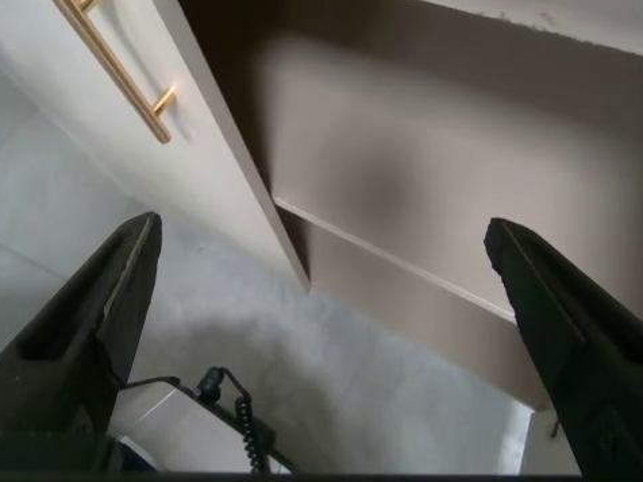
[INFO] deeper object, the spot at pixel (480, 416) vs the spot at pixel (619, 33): spot at pixel (480, 416)
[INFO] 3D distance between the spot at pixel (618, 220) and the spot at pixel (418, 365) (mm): 436
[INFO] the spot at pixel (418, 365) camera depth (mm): 813
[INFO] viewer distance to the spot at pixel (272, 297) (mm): 899
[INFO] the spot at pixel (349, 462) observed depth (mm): 780
